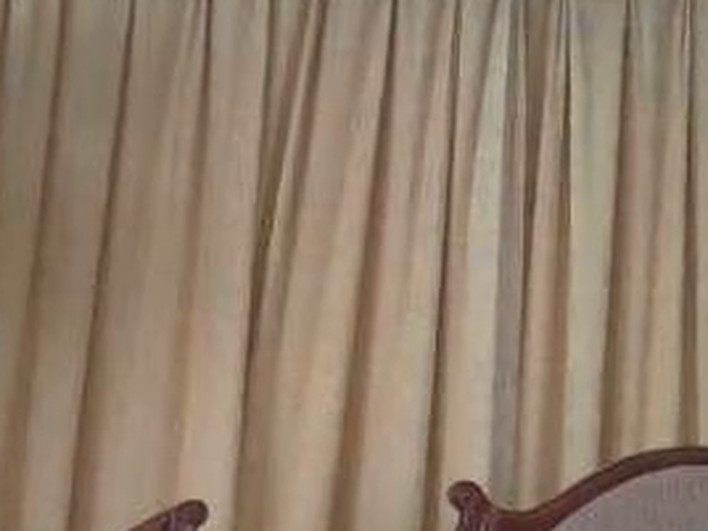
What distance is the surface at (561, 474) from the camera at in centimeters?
I'd say 265 cm.
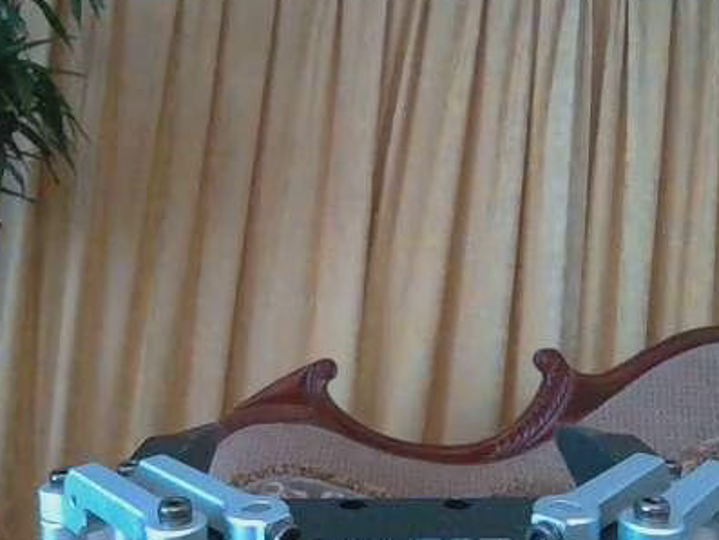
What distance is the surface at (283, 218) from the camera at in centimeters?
I'd say 231 cm.
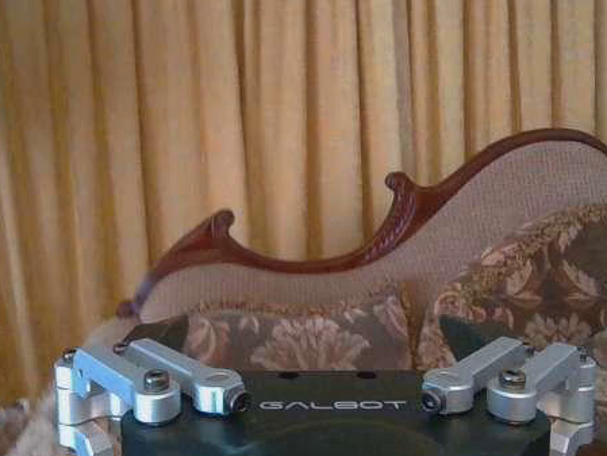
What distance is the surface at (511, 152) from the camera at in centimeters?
I'd say 172 cm.
